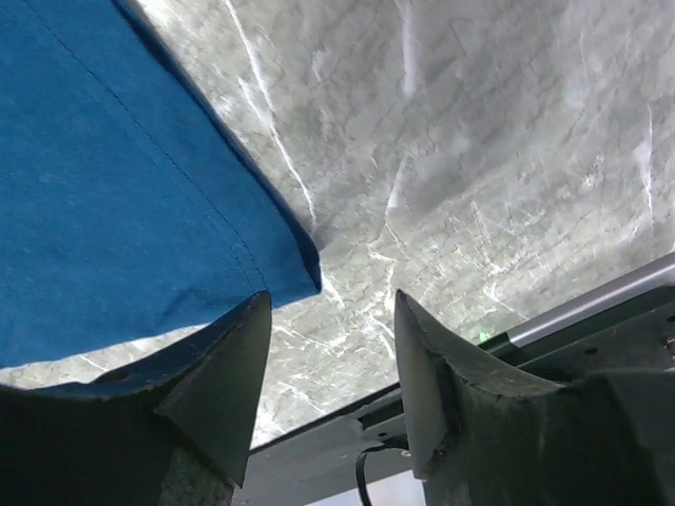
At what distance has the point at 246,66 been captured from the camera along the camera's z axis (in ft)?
0.39

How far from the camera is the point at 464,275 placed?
18.5 cm

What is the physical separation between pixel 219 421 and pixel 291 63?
0.315 feet

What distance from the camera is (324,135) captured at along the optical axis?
0.14 metres

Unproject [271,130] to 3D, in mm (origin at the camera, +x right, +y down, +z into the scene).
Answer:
(-24, -39, 133)

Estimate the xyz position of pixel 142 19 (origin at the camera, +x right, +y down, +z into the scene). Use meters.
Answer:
(-0.054, -0.061, 0.109)

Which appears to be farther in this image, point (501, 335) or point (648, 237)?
point (501, 335)

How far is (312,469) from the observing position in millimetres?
337

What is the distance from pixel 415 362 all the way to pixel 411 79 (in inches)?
3.21

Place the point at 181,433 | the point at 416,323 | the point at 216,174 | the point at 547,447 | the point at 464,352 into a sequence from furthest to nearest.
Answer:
the point at 216,174, the point at 416,323, the point at 464,352, the point at 181,433, the point at 547,447

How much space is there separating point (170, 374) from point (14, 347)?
183mm

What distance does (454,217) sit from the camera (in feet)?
0.53

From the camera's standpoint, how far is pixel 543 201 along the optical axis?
158 mm

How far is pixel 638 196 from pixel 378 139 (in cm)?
10.6

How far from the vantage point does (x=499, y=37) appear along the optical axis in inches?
4.57

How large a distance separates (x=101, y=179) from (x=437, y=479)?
0.450ft

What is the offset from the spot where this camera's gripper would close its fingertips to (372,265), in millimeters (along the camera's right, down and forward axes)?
(17, -12, 29)

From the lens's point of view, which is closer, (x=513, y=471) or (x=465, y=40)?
(x=513, y=471)

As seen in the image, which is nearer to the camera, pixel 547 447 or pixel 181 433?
pixel 547 447

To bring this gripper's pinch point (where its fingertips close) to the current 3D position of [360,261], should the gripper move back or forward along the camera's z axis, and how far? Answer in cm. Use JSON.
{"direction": "forward", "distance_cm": 2.7}

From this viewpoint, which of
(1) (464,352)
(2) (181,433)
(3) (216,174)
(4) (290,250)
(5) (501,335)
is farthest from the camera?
(5) (501,335)

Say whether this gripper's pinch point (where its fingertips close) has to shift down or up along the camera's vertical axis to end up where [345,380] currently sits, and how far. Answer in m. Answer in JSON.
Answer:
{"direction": "down", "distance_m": 0.058}

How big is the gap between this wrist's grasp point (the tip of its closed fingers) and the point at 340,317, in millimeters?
56

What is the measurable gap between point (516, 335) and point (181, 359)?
18.5 cm

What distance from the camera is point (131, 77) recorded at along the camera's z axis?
0.12 meters

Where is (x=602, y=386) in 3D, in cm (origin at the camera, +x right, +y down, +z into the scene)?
(2.1, 1.1, 3.3)

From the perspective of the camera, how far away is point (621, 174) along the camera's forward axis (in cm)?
15.1
